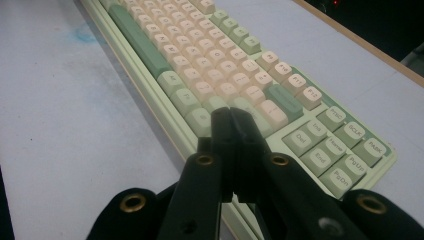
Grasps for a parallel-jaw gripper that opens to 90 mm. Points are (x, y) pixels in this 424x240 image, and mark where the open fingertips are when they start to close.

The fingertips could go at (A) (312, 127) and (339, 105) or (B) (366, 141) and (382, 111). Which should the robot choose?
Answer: A

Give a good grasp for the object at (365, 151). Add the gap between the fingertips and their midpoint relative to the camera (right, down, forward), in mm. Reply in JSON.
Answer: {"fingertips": [[335, 152], [363, 122]], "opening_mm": 55, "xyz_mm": [116, 14, 180]}

